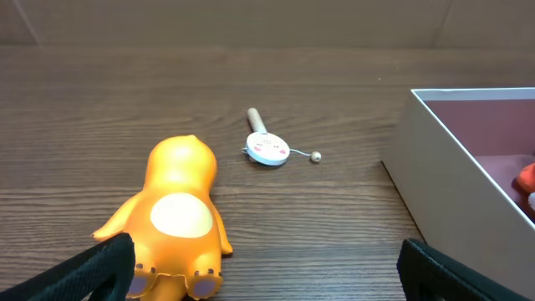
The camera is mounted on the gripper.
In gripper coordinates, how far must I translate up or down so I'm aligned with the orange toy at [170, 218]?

down: 3.8 centimetres

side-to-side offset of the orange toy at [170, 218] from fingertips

left: 6.0 centimetres

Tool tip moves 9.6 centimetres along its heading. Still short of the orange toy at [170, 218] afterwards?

no

